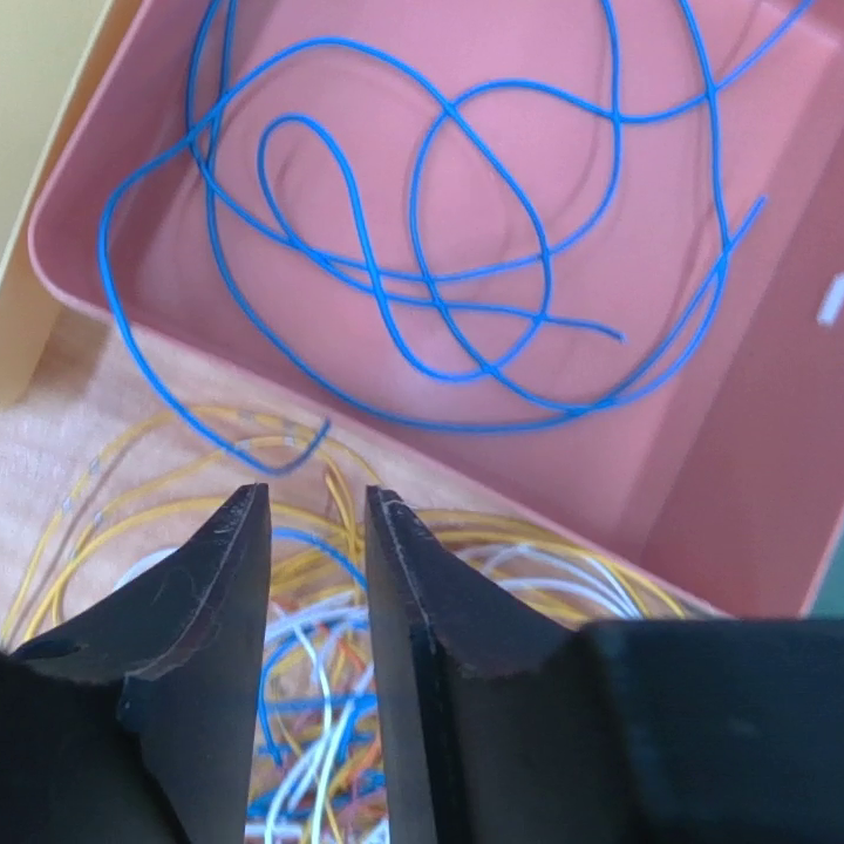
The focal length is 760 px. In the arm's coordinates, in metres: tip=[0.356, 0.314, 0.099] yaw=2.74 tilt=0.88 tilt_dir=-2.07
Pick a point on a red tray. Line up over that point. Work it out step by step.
Red tray: pixel (811, 353)
Going straight down, the gripper lands at: (289, 474)
Offset right in the picture: about 0.141 m
Offset up in the picture: about 0.034 m
Picture right, in the arm's axes = (cos(yaw), sin(yaw)) = (cos(2.74), sin(2.74)) = (-0.920, 0.391)
Picture up, in the arm's axes = (-sin(yaw), cos(yaw)) = (-0.391, -0.920)
Move = offset right * picture right + offset up * picture up = 0.141 * (-0.920, 0.391) + 0.034 * (-0.391, -0.920) = (-0.143, 0.024) m
Target = tip + move = (0.356, 0.314) + (-0.143, 0.024) = (0.213, 0.338) m
Length of the move = sqrt((-0.143)^2 + 0.024^2) = 0.145 m
Lined up to begin with (within 0.02 m)? 0.145 >= 0.02, so no
